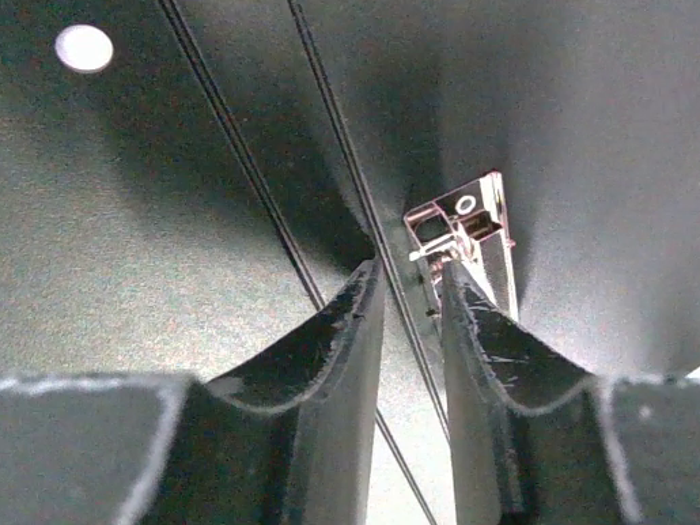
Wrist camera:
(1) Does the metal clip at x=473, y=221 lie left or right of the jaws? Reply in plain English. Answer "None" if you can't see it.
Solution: Looks like right.
